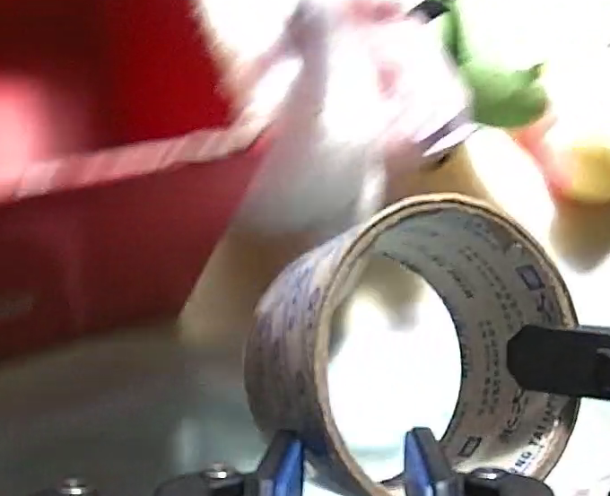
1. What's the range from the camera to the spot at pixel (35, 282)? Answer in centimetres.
Roughly 19.7 centimetres
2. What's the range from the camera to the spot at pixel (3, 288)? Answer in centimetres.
Roughly 19.0 centimetres
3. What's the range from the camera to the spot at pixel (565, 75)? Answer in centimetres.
Roughly 37.3 centimetres
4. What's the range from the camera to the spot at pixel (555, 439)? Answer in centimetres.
Roughly 17.0 centimetres
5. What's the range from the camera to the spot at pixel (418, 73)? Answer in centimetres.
Roughly 29.1 centimetres
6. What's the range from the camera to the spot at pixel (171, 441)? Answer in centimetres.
Roughly 26.6 centimetres
